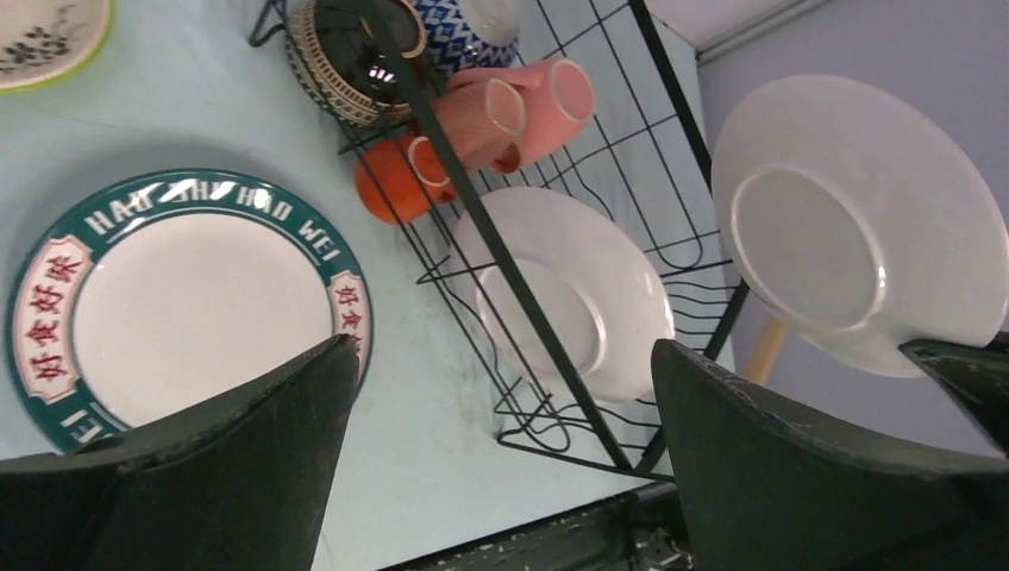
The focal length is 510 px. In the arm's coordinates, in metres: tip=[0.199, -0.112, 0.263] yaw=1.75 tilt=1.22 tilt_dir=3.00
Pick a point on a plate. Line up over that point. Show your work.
Plate: pixel (859, 219)
Where the gripper would land: (246, 375)
Error right in the image ≈ 0.204 m
Error up in the image ≈ 0.075 m
Image right, in the arm's axes = (cos(yaw), sin(yaw)) = (cos(1.75), sin(1.75)) = (-0.178, 0.984)
Image up, in the arm's axes = (-sin(yaw), cos(yaw)) = (-0.984, -0.178)
Move = error right × image right + error up × image up = 0.204 × (-0.178, 0.984) + 0.075 × (-0.984, -0.178) = (-0.110, 0.187) m
Target = tip + move = (0.199, -0.112) + (-0.110, 0.187) = (0.089, 0.075) m
Distance to move = √((-0.110)² + 0.187²) = 0.217 m
Already lined up (within 0.02 m)? 0.217 ≥ 0.02, so no
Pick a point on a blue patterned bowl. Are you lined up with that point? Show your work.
Blue patterned bowl: pixel (471, 26)
Where the gripper would land: (246, 375)
Error right in the image ≈ 0.133 m
Error up in the image ≈ 0.300 m
Image right, in the arm's axes = (cos(yaw), sin(yaw)) = (cos(1.75), sin(1.75)) = (-0.178, 0.984)
Image up, in the arm's axes = (-sin(yaw), cos(yaw)) = (-0.984, -0.178)
Move = error right × image right + error up × image up = 0.133 × (-0.178, 0.984) + 0.300 × (-0.984, -0.178) = (-0.319, 0.077) m
Target = tip + move = (0.199, -0.112) + (-0.319, 0.077) = (-0.120, -0.035) m
Distance to move = √((-0.319)² + 0.077²) = 0.328 m
Lined up (within 0.02 m)? 0.328 ≥ 0.02, so no
